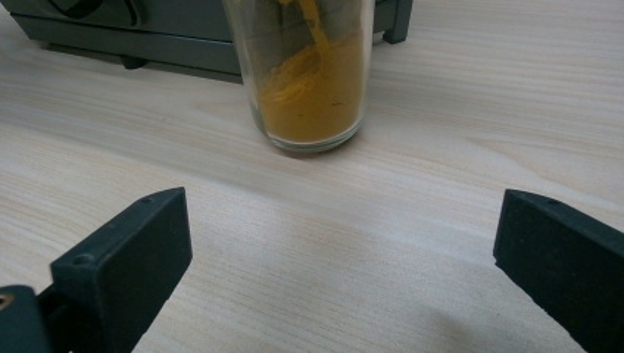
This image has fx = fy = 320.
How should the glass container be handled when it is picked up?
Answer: It should be gripped gently but securely around its sides and kept level, as glass may break and the contents may spill.
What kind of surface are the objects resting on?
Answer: The objects are resting on a pale surface with a wood-grain pattern.
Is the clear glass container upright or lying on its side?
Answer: The clear glass container is standing upright.
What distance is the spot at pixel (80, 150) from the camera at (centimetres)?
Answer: Approximately 17.5 centimeters.
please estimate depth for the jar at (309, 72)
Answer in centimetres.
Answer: I'd say 12.7 centimeters.
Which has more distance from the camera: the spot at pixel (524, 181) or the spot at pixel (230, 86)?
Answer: I think the spot at pixel (230, 86).
